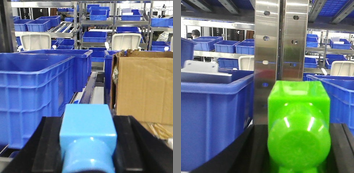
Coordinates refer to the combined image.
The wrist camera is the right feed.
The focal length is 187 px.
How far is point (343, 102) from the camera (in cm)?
39.9
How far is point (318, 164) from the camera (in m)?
0.084
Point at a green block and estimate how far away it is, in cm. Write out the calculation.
Position in the image: (299, 110)
Opposite edges: (267, 131), (329, 131)
Apparent size = 329 - 267 = 62 px
Actual size ≈ 2.8 cm
Depth = focal length · actual size / apparent size = 187 · 2.8 / 62 = 8.4 cm
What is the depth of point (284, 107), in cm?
8.9
